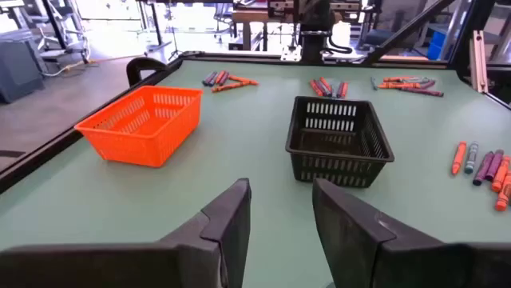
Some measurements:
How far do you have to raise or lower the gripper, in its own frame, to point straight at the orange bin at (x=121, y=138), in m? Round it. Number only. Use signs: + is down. 0.05
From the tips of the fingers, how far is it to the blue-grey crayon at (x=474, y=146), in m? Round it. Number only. 0.44
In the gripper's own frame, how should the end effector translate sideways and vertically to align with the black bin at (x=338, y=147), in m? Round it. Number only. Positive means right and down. (0.12, 0.09)
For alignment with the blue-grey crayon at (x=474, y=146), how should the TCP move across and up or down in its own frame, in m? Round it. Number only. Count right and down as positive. (0.33, 0.08)
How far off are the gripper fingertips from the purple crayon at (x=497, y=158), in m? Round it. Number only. 0.42
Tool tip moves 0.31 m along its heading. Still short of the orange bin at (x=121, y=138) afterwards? No
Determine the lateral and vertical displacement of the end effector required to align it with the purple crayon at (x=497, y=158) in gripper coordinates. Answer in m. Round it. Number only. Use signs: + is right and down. (0.33, 0.09)
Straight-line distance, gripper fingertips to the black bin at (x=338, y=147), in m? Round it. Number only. 0.32
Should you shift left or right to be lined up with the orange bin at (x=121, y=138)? left
